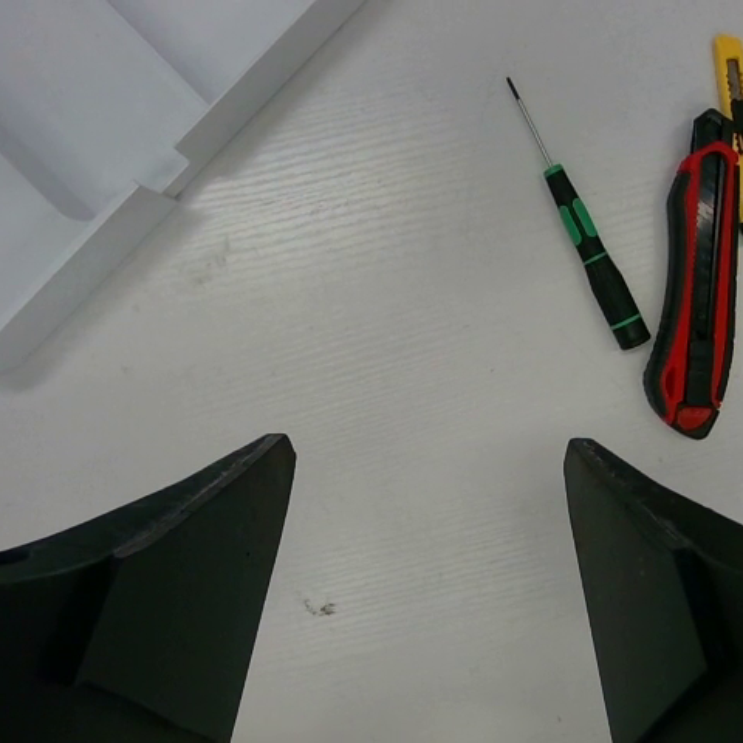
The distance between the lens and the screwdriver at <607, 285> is 29.6cm.
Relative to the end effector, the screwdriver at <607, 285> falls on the right.
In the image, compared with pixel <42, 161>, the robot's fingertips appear lower.
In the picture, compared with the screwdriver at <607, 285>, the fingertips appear lower.
